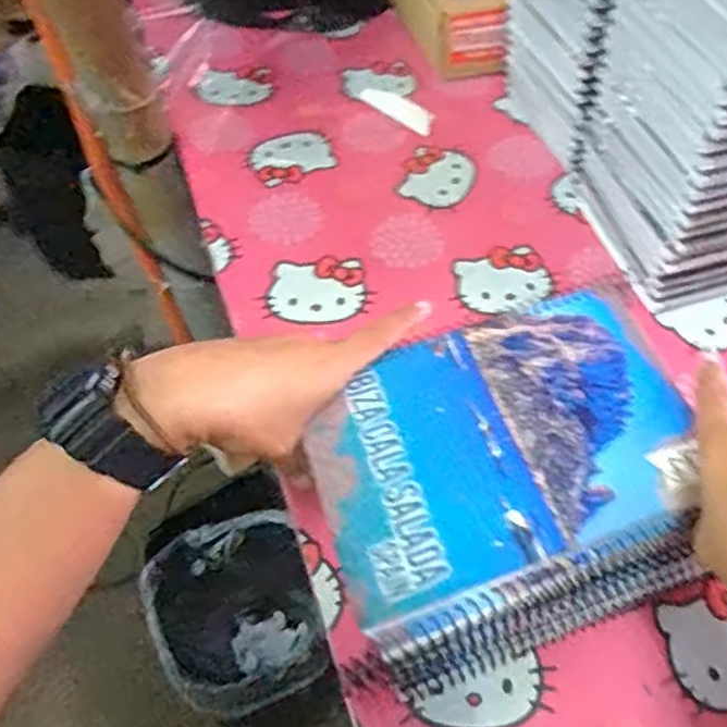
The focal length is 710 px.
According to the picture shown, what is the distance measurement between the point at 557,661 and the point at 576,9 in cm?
48.9

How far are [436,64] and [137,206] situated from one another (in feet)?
1.147

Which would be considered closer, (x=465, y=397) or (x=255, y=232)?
(x=465, y=397)

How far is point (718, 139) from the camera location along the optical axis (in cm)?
42.7

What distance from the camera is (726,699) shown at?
373 mm

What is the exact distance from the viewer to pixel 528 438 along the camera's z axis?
36.2cm

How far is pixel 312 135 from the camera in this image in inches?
28.61

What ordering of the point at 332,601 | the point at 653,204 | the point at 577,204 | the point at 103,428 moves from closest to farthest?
the point at 103,428, the point at 332,601, the point at 653,204, the point at 577,204

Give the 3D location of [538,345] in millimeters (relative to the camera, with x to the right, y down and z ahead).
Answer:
(102, -10, 395)

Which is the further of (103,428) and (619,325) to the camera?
(619,325)

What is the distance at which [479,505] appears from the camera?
0.343 m

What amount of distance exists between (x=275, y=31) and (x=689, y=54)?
21.26 inches

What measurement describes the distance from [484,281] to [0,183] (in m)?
1.601

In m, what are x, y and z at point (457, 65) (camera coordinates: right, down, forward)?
(0.108, -0.319, 0.763)

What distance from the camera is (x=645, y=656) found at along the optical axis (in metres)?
0.394

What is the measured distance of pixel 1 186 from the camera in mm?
1842

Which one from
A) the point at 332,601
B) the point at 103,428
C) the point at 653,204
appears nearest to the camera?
the point at 103,428

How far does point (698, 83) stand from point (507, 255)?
21.6 centimetres

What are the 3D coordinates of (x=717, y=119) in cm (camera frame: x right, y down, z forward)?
(22.4, -15.3, 41.9)

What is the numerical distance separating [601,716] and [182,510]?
2.644 ft

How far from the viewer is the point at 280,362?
36.7 cm

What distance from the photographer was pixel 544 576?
32.4cm

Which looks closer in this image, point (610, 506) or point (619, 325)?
point (610, 506)
